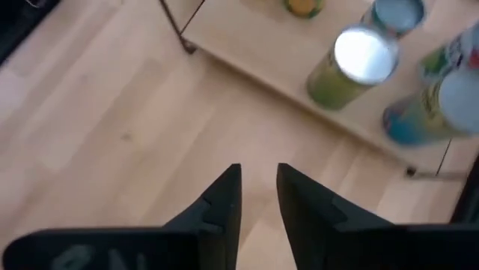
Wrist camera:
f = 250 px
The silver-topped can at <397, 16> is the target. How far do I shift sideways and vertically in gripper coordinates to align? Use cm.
18.6 centimeters to the right; 8.9 centimeters up
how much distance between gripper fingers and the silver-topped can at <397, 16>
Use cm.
around 31.9 centimeters
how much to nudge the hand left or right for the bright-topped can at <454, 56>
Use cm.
24.5 centimeters to the right
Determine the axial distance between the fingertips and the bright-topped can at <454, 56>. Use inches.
around 8.2 inches
